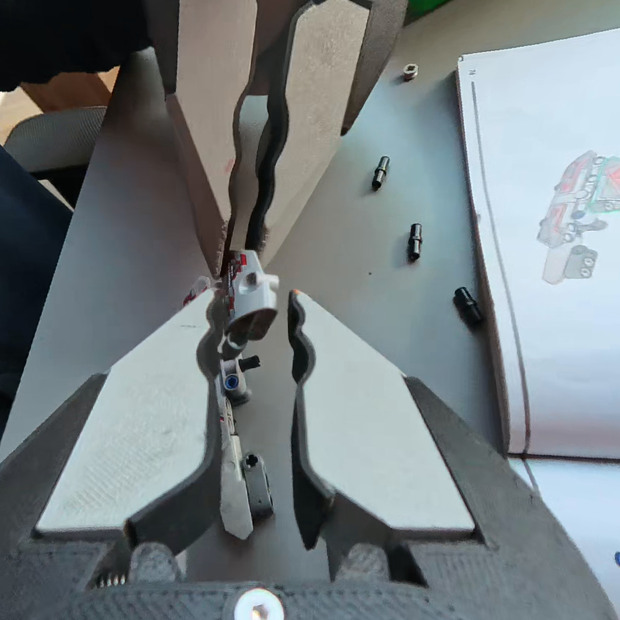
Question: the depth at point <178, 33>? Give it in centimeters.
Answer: 12.9

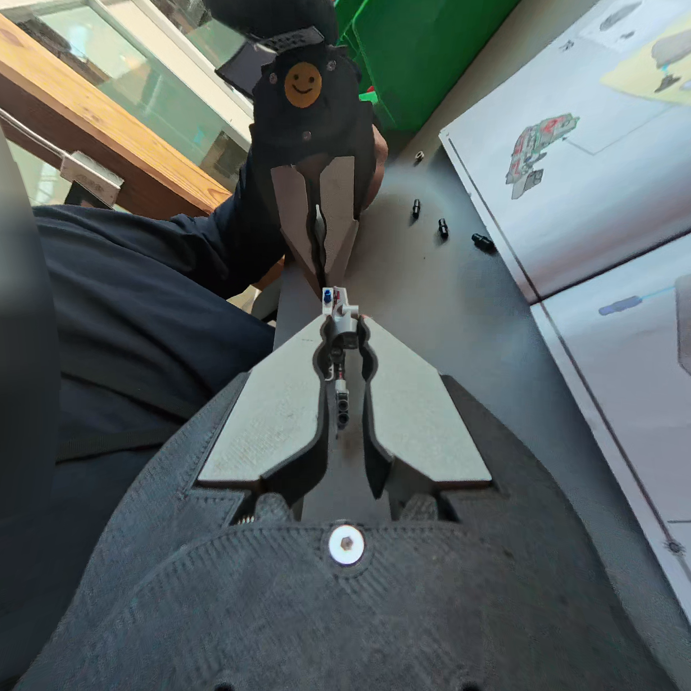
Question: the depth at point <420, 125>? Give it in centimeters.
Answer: 28.8

